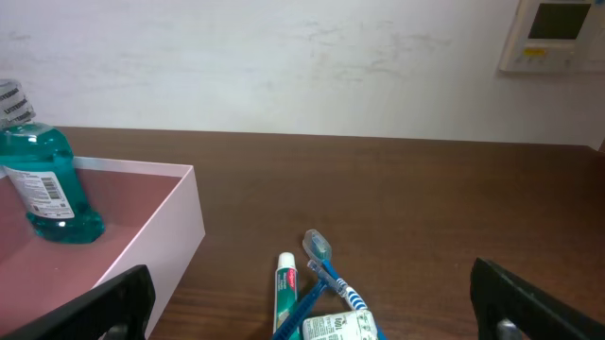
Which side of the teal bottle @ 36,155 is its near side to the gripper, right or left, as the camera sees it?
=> right
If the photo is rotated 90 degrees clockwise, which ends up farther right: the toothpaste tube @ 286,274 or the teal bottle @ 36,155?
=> the teal bottle
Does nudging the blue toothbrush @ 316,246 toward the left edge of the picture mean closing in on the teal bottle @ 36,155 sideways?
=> yes
